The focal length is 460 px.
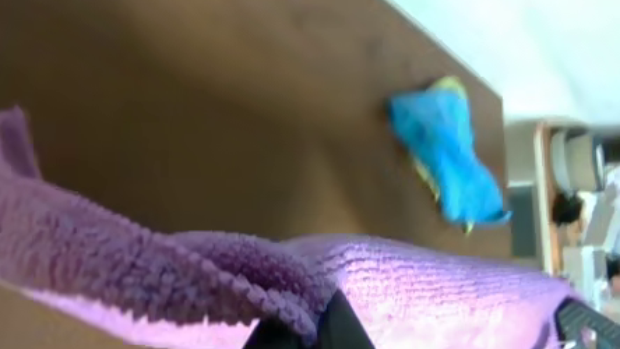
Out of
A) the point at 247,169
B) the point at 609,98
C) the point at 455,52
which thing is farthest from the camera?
the point at 609,98

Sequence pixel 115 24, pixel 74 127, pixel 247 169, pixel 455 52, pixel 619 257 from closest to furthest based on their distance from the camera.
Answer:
pixel 74 127, pixel 115 24, pixel 247 169, pixel 455 52, pixel 619 257

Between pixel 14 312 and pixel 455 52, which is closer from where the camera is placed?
pixel 14 312

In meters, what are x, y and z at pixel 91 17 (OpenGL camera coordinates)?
(-0.141, 0.101, -0.285)

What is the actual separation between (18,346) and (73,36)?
0.181m

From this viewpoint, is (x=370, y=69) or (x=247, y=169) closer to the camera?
(x=247, y=169)

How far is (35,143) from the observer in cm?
25.6

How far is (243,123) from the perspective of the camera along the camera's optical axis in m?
0.384

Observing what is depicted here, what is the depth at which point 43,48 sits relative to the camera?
261 millimetres

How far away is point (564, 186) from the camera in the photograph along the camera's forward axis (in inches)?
50.11

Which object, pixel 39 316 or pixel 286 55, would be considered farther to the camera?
pixel 286 55

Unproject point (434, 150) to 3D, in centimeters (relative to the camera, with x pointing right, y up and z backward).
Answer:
(16.6, 3.3, -60.5)

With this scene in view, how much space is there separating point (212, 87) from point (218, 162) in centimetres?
6.0

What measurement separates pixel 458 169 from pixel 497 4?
0.255 m

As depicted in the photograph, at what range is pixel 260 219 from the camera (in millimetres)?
391

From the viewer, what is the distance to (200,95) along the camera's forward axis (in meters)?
0.349

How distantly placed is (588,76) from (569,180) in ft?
1.457

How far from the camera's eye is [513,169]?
4.115ft

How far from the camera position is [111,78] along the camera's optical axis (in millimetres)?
293

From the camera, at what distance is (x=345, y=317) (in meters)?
0.079

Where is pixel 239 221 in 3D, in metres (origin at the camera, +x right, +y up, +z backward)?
(-0.058, -0.038, -0.373)

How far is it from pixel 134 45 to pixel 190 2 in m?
0.066

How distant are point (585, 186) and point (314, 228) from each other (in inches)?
43.31
